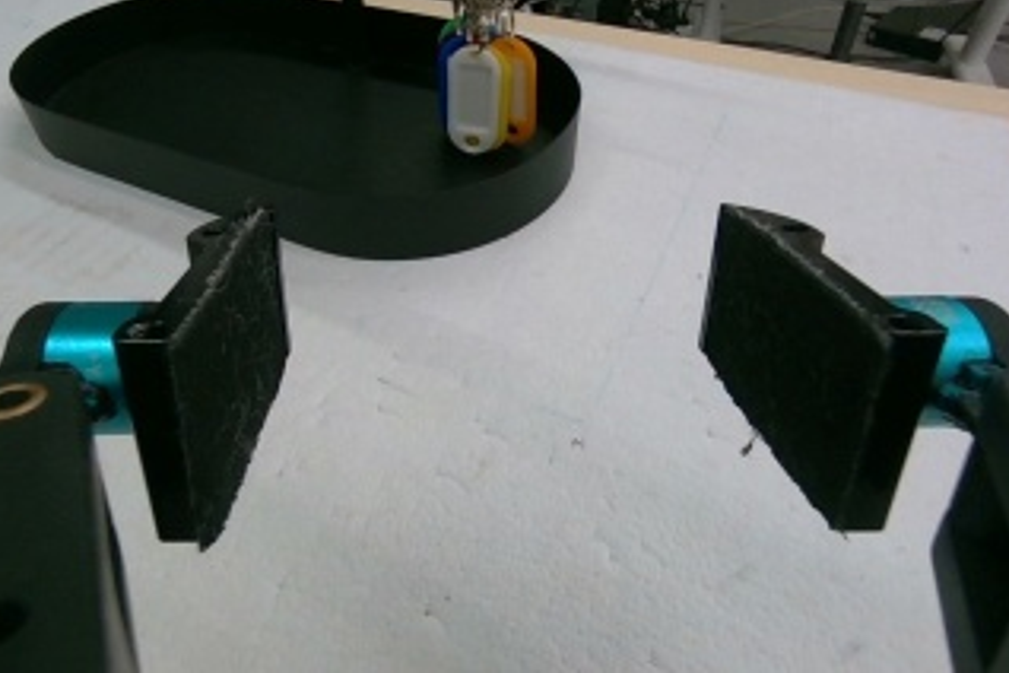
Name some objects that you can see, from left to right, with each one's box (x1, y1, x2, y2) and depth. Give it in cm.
1. key tag: [447, 44, 511, 156], 28.0 cm
2. key tag: [492, 32, 536, 146], 29.2 cm

